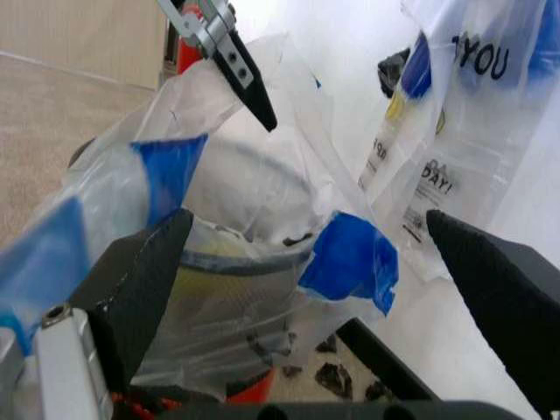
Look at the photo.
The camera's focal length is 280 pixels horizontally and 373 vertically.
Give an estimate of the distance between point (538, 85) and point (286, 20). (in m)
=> Roughly 0.508 meters.
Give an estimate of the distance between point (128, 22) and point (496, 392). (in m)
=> Roughly 2.261 meters.
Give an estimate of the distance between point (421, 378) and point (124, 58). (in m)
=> Roughly 2.172 meters.
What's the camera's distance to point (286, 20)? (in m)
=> Roughly 0.689 meters.
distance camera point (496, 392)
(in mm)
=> Roughly 400 millimeters.
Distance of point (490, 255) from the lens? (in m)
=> Roughly 0.086 meters.
